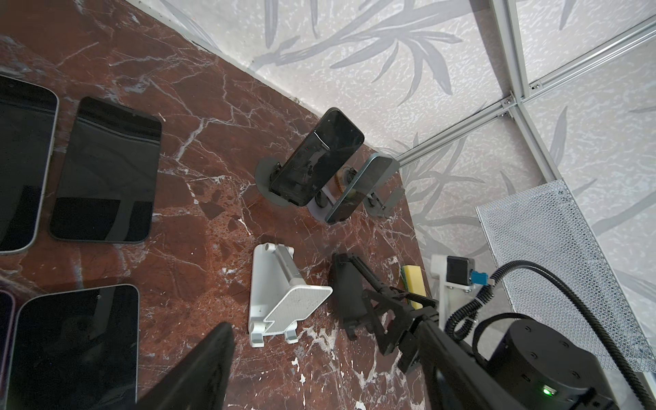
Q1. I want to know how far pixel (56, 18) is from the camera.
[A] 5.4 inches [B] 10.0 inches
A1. B

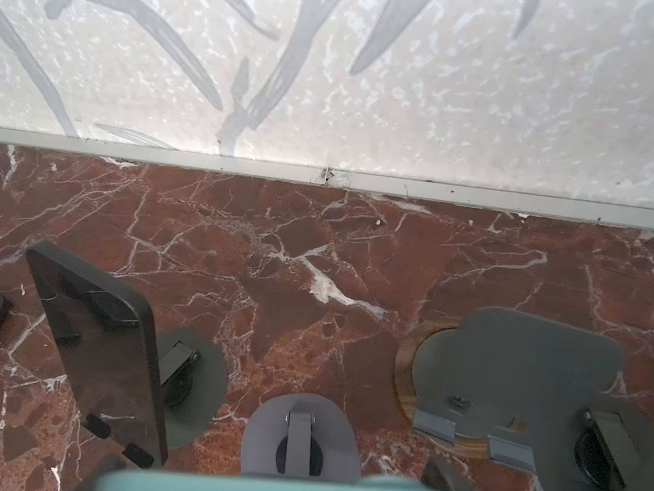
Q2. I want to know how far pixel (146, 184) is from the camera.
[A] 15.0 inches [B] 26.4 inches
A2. A

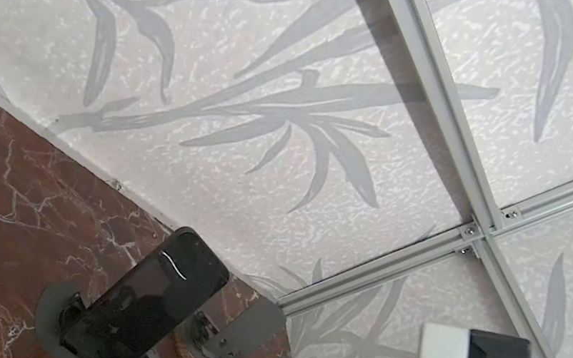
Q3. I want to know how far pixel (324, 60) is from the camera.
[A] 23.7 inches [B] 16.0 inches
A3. A

